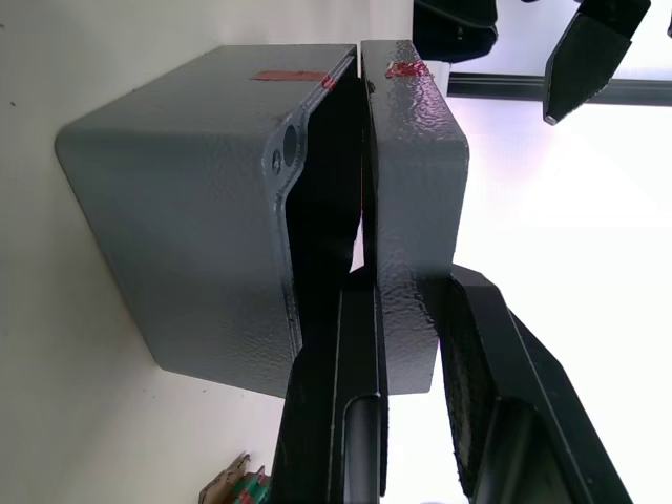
1. In terms of depth, which comes first from the camera: the surface at x=338, y=77 or the surface at x=349, y=295?
surface at x=349, y=295
2. Which object has the greater depth, the surface at x=362, y=338 or the surface at x=119, y=82?
surface at x=119, y=82
3. What's the distance from my viewpoint to the box located at x=188, y=198? Give it in centimetres.
7.3
4. Report the depth value at the lid located at x=416, y=156. Give it in centimetres.
7.0
5. The surface at x=219, y=64 farther than the surface at x=276, y=284 by? Give it in centimetres.
2.5
6. Estimate the true distance between the lid located at x=416, y=156 and the box located at x=188, y=198. Give it in centimetres.
4.0
7. Give me the depth of the surface at x=168, y=139. Give it in centimetres.
6.9
8. need distance the surface at x=119, y=82 to the surface at x=338, y=77
Give it in centimetres.
5.1
